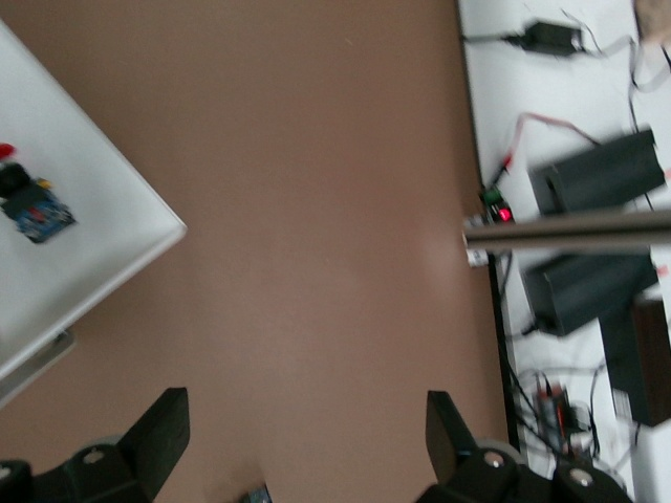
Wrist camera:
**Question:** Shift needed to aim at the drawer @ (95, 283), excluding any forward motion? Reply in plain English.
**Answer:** In its own frame, the gripper should go toward the drawer @ (95, 283) by 7.7 in left and 0.5 in up.

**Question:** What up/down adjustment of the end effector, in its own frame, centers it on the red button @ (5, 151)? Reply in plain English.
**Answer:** The TCP, moving up or down in the tool frame to center on the red button @ (5, 151), needs to go 4.9 in up.

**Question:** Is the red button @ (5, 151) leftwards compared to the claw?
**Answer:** Yes.

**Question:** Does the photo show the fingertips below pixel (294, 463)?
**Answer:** No.

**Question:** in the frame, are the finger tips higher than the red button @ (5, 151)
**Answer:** No.

